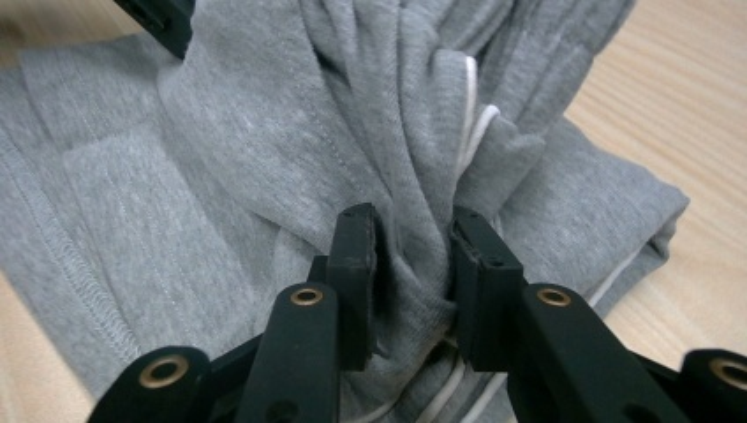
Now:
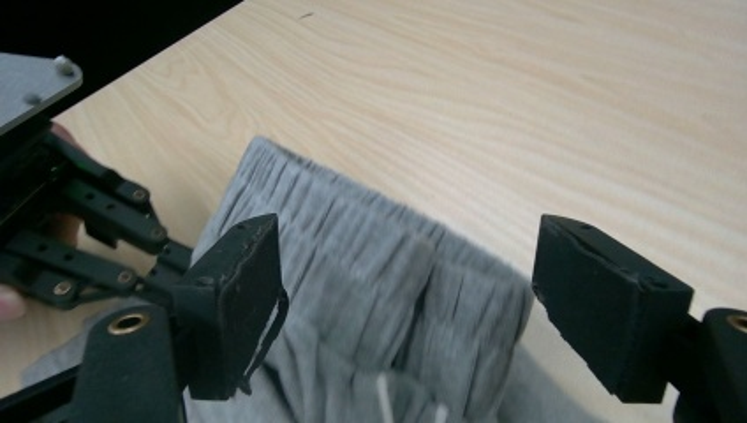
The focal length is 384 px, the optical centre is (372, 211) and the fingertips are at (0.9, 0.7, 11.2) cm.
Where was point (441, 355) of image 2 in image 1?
[508, 57]
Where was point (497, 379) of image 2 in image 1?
[568, 87]
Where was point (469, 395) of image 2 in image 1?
[530, 99]
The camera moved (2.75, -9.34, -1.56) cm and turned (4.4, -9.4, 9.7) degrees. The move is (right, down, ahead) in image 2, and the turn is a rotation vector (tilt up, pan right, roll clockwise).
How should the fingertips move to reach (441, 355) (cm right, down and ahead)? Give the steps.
Same point in image 1: (508, 57)
Lens distortion: small
With the camera's turn undone = (508, 57) rotated by (-4.4, 9.4, -9.7) degrees = (551, 54)
Parallax in y = 54 - 355 = -301 px
Pixels from centre = 54 - 211 = -157 px
Depth = (focal length × move down - pixels from centre × move ahead) / parallax = (384 × (-9.34) - (-157) × (-1.56)) / (-301) = (-3586.56 - 244.92) / (-301) = -3831.48 / (-301) = 12.7 cm
Right of the camera = (x - centre x) × depth / focal length = (441 - 372) × 12.7 / 384 = 2.3 cm
Down from the camera = (y - centre y) × depth / focal length = (355 - 211) × 12.7 / 384 = 4.8 cm
Offset = (right, down, depth) - fingertips = (2.3, 4.8, 12.7) - (0.9, 0.7, 11.2) = (1.4, 4.1, 1.5) cm
If I closed now, would that point be between the fingertips? no
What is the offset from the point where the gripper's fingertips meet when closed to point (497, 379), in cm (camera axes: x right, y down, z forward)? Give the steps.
Same point in image 1: (568, 87)
Lens distortion: small
With the camera's turn undone = (568, 87) rotated by (-4.4, 9.4, -9.7) degrees = (624, 69)
Parallax in y = 69 - 379 = -310 px
Pixels from centre = 69 - 211 = -142 px
Depth = (focal length × move down - pixels from centre × move ahead) / parallax = (384 × (-9.34) - (-142) × (-1.56)) / (-310) = (-3586.56 - 221.52) / (-310) = -3808.08 / (-310) = 12.3 cm
Right of the camera = (x - centre x) × depth / focal length = (497 - 372) × 12.3 / 384 = 4.0 cm
Down from the camera = (y - centre y) × depth / focal length = (379 - 211) × 12.3 / 384 = 5.4 cm
Offset = (right, down, depth) - fingertips = (4.0, 5.4, 12.3) - (0.9, 0.7, 11.2) = (3.1, 4.7, 1.1) cm
If I closed now, would that point be between the fingertips? no
